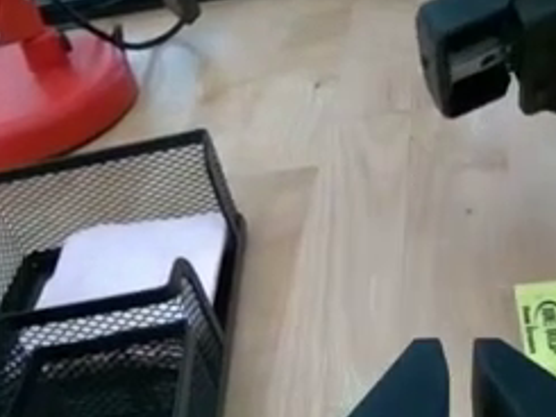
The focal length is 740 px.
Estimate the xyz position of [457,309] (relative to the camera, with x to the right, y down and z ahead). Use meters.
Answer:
(0.067, 0.038, 0.266)

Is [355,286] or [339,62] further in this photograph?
[339,62]

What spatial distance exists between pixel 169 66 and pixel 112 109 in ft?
0.247

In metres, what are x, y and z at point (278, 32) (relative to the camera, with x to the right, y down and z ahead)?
(0.002, -0.128, 0.546)

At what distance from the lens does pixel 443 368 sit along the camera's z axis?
93 mm

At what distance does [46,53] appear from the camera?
495mm

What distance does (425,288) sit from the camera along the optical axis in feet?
0.920

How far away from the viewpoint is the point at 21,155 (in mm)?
454

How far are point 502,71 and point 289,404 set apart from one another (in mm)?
145

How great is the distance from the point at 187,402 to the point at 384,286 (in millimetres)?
99

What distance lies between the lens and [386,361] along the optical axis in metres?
0.255

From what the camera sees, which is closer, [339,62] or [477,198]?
[477,198]

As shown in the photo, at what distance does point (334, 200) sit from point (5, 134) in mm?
213

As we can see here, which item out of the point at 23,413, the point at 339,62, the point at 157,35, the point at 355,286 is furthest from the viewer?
the point at 157,35

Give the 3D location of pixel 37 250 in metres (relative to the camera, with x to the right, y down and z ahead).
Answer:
(-0.109, 0.020, 0.358)

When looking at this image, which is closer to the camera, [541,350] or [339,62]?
[541,350]

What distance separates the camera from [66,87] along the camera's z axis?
480 mm

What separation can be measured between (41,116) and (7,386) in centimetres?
22.5

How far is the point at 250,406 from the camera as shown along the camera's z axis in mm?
256

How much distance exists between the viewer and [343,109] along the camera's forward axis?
1.385 ft

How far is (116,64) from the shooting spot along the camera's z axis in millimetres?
502

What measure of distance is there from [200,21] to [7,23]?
171mm

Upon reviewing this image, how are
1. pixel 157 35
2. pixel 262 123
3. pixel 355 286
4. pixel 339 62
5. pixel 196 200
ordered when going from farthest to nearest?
pixel 157 35
pixel 339 62
pixel 262 123
pixel 196 200
pixel 355 286
